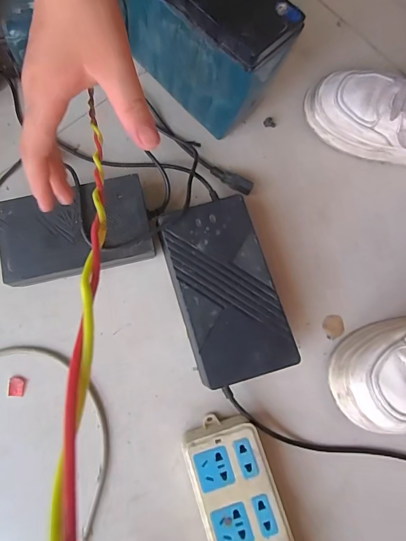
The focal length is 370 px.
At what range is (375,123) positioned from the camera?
0.434m

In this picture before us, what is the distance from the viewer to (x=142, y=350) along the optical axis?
43.1 centimetres

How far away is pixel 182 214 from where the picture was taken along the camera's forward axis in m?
0.393

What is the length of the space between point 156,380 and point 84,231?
185mm

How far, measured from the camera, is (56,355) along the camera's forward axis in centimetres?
41.3

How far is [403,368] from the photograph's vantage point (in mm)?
408

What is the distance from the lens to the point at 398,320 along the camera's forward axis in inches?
18.06

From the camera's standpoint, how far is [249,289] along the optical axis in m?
0.393

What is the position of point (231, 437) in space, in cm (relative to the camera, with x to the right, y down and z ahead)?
(2.0, 15.6, 40.5)

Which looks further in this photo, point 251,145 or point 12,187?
point 251,145

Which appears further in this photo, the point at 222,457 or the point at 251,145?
the point at 251,145

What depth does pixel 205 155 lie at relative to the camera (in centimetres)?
46.3

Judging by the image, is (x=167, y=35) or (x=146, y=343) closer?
(x=167, y=35)

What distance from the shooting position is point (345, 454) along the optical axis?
1.485ft

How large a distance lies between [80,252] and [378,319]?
348 millimetres

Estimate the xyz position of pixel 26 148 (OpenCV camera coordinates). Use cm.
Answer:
(-11.3, -7.8, 20.5)

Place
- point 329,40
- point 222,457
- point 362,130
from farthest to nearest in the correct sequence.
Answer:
point 329,40 > point 362,130 > point 222,457

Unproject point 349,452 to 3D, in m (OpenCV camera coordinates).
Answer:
(0.143, 0.180, 0.454)

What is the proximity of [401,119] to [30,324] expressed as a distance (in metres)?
0.479

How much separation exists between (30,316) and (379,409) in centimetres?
37.0

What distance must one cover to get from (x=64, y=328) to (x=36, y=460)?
133 millimetres

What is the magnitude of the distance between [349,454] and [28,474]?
33.5 centimetres

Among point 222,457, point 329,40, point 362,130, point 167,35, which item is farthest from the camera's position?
point 329,40
